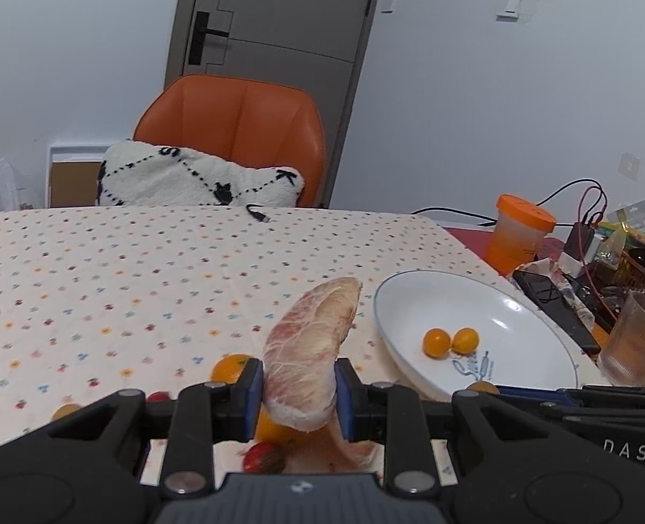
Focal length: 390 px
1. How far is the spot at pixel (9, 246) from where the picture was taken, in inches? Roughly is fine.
13in
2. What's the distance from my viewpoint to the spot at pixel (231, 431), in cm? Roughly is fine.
10cm
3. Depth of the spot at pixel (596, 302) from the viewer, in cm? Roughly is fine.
54cm
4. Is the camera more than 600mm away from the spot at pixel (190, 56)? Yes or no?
Yes
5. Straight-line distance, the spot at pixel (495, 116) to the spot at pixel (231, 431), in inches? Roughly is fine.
49in
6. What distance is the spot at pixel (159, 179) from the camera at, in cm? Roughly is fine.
79cm
